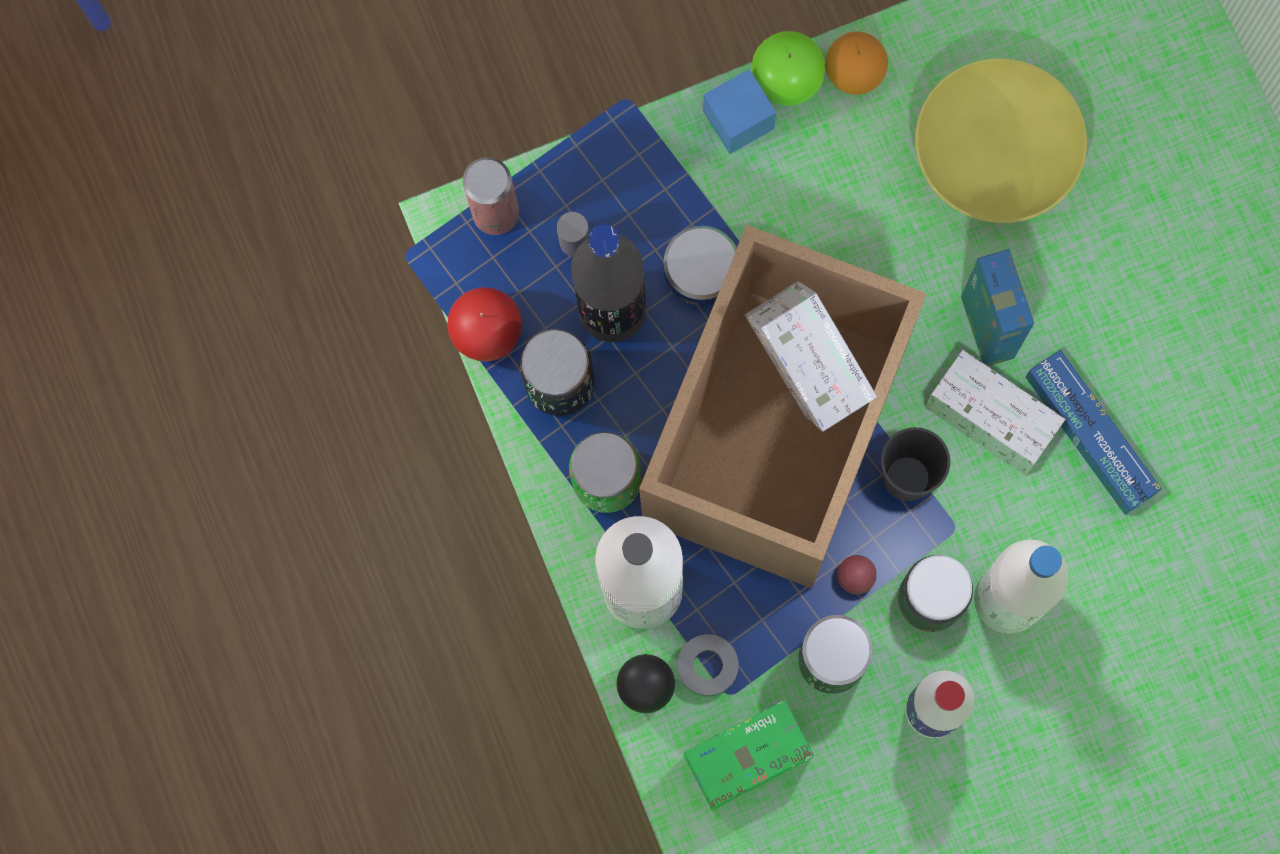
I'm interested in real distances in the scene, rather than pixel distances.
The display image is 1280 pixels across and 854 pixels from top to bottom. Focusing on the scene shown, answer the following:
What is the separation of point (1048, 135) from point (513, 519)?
1.16 meters

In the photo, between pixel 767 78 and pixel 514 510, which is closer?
pixel 767 78

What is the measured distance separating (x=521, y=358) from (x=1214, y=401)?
77.2cm

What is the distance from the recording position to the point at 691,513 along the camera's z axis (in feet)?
8.58

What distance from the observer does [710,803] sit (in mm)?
2676

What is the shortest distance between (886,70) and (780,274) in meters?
0.30

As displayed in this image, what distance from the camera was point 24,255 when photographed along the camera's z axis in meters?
3.81

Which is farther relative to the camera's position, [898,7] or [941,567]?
[898,7]

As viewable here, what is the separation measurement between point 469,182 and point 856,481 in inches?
21.19

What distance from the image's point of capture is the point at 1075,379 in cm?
279.6

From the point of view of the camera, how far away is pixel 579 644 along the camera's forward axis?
2.79 m

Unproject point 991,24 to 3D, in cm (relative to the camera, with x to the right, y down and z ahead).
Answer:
(40.3, -46.2, 291.3)

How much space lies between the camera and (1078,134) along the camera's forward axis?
2847 mm

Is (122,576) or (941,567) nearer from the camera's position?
(941,567)

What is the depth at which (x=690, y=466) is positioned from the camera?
9.242ft

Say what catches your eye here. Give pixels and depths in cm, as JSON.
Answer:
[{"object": "box", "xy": [994, 412], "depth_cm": 275.2}, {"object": "jar", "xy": [605, 472], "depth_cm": 272.3}]

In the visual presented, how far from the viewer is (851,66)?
2841 mm

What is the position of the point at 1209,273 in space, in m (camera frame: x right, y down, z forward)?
(0.639, -0.172, 2.852)
